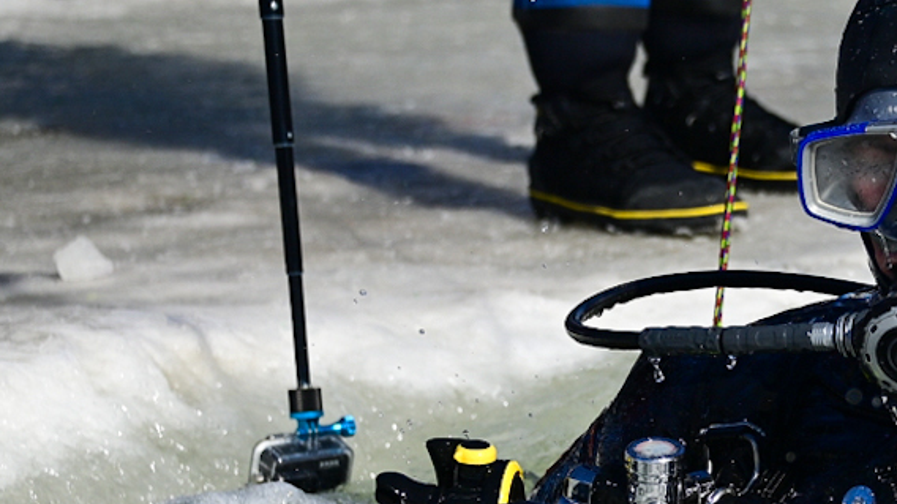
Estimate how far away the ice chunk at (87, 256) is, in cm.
898.4
